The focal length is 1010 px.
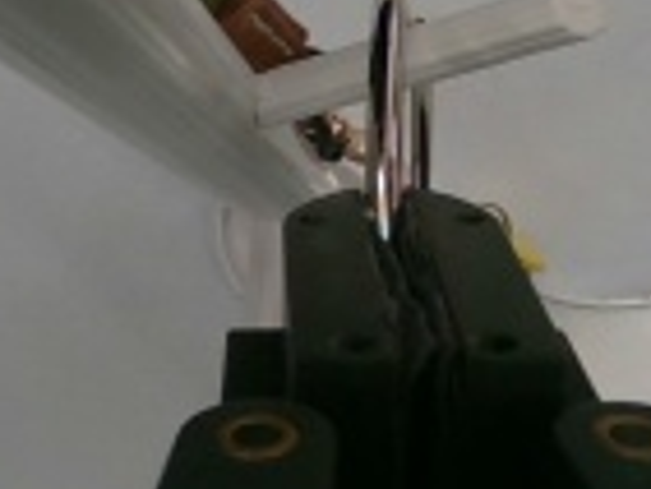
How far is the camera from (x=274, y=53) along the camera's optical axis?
0.491 feet

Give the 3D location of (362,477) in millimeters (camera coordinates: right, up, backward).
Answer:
(3, -19, -83)

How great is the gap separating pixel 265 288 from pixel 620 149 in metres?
0.102

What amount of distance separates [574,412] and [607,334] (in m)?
0.182

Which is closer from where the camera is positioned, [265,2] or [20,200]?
[265,2]

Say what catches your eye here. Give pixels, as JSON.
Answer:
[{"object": "metal ring", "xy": [390, 99]}]

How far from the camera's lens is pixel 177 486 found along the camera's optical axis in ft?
0.225

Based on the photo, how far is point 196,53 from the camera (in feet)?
0.381

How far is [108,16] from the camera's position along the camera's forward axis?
0.095 m

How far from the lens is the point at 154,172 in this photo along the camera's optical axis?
0.289m

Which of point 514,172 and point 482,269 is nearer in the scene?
point 482,269

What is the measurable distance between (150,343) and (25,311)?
0.040 m

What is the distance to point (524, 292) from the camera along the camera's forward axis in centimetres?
9.3

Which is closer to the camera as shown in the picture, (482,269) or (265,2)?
(482,269)

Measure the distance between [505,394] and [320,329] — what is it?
0.016m

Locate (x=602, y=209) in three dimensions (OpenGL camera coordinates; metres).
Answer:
(0.073, 0.009, -0.268)

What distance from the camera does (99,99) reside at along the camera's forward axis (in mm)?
111

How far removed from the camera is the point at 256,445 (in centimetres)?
7.6
